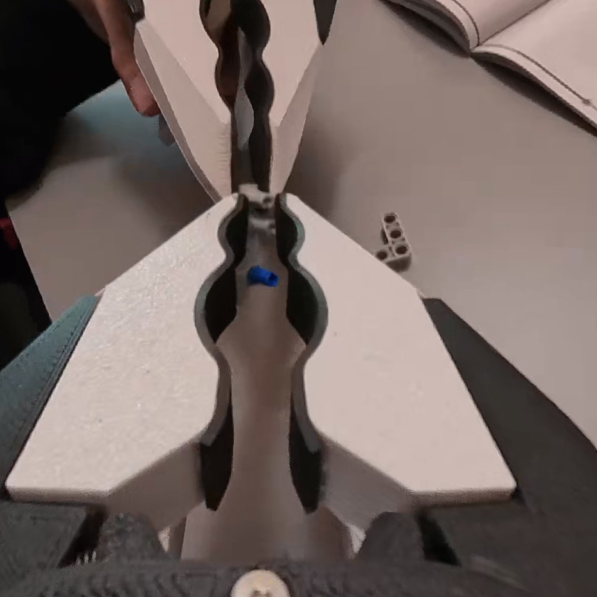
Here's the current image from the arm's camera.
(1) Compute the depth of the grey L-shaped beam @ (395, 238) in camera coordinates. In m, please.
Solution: 0.217
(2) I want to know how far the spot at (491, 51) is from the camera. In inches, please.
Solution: 9.5
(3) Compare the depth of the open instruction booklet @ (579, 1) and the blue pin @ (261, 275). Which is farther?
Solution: open instruction booklet
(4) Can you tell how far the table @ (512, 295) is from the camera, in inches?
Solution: 7.8
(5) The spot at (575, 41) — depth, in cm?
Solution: 23.2
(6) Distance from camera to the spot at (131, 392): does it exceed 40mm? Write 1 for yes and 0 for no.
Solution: 1
